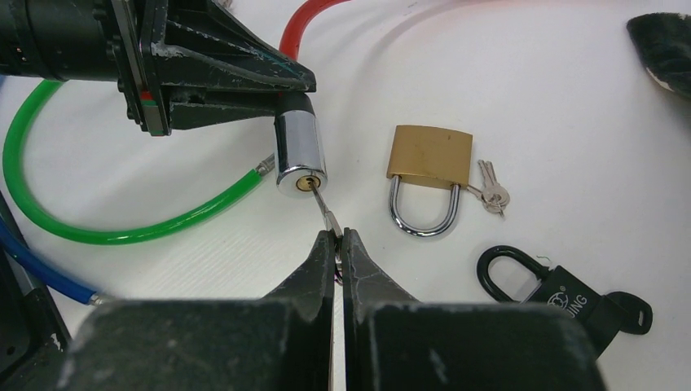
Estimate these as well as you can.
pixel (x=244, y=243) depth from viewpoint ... 29.6 centimeters
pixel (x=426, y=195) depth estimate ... 29.7 centimeters
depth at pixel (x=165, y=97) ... 18.4 centimeters
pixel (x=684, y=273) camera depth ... 25.1 centimeters
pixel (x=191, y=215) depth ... 30.1 centimeters
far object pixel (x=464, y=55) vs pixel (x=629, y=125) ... pixel (x=464, y=55)
